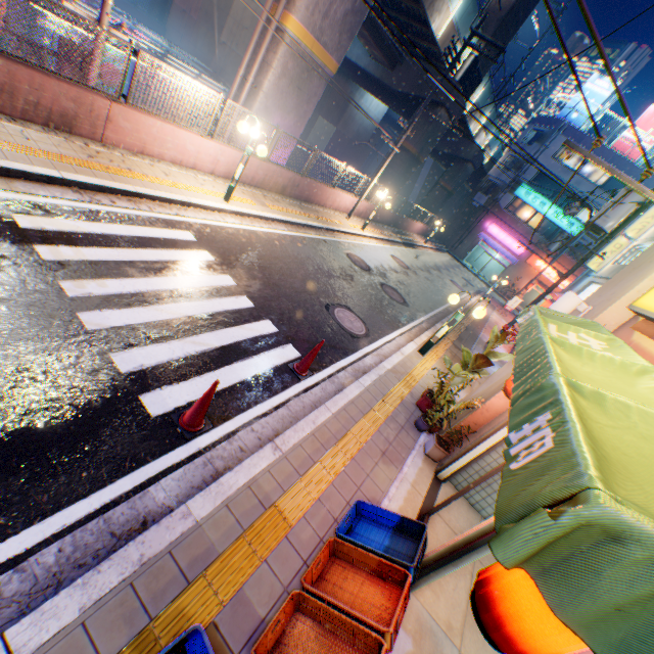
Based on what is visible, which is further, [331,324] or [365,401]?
[331,324]

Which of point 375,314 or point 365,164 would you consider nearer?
point 375,314

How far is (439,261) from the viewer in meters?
29.3

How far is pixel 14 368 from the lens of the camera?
3506mm

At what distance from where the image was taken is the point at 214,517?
336cm

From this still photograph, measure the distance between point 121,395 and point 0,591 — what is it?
1910 mm

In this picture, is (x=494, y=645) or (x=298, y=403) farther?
(x=298, y=403)

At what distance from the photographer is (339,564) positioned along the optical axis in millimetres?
3623

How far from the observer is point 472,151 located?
3200cm

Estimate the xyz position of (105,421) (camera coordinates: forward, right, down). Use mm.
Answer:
(3637, -2460, 1051)

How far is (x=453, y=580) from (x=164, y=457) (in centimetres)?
418

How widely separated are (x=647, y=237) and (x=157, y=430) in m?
27.2

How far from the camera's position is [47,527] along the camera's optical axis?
2.77m

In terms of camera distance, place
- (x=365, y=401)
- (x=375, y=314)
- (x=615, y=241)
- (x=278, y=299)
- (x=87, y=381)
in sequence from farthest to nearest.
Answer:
1. (x=615, y=241)
2. (x=375, y=314)
3. (x=278, y=299)
4. (x=365, y=401)
5. (x=87, y=381)

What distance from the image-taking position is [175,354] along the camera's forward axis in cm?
487

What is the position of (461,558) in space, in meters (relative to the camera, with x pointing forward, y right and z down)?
(3.51, 1.44, 2.48)

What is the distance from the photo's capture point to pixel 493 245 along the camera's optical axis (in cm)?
3638

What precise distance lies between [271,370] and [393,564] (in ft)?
11.2

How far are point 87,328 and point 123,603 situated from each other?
3213 millimetres

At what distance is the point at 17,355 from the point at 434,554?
5139 mm

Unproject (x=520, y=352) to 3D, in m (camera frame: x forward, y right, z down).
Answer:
(3.03, 1.80, 0.23)

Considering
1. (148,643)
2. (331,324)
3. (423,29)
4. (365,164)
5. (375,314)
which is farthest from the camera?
(365,164)

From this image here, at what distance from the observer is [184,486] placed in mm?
3594
